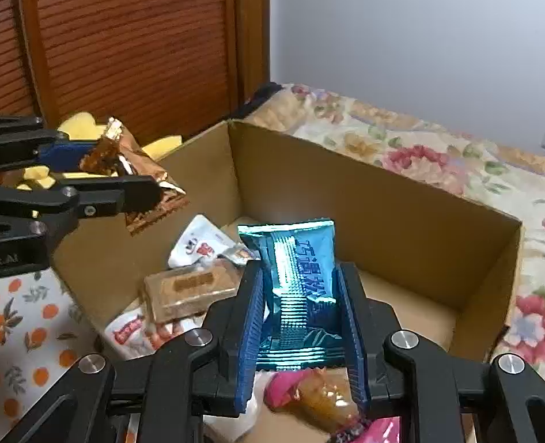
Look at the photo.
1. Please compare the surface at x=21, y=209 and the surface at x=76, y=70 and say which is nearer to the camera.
the surface at x=21, y=209
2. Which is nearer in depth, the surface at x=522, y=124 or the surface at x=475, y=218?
the surface at x=475, y=218
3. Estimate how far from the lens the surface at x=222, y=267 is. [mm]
340 mm
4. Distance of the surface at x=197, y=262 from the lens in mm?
349 mm
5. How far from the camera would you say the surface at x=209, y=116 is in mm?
1215 mm
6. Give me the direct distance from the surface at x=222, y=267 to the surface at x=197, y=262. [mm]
28 mm
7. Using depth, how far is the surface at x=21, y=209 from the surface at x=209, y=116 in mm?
1161 mm
